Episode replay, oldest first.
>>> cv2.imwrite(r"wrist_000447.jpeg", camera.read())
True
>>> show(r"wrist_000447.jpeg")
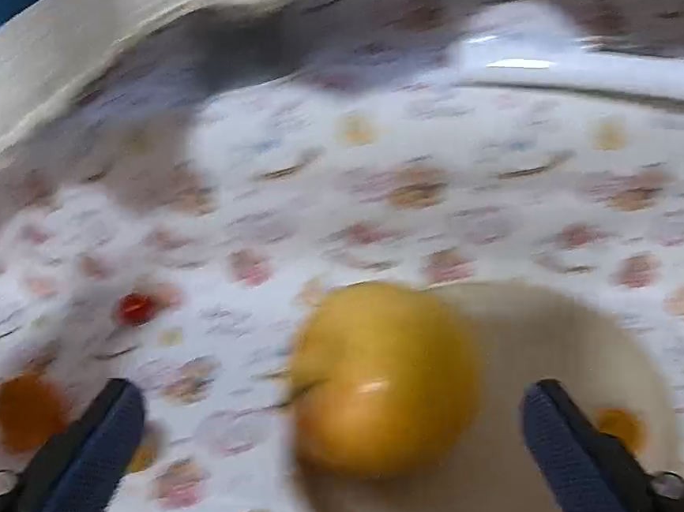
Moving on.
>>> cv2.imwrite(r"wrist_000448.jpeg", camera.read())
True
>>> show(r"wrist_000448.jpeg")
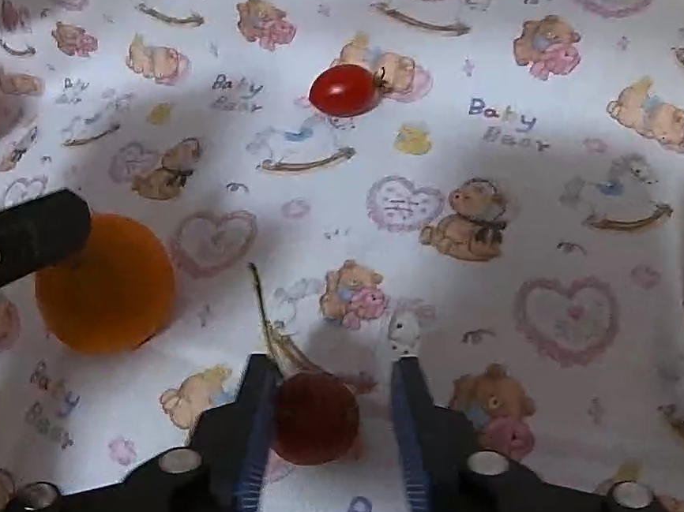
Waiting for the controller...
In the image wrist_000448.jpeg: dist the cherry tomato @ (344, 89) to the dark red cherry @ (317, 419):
0.139 m
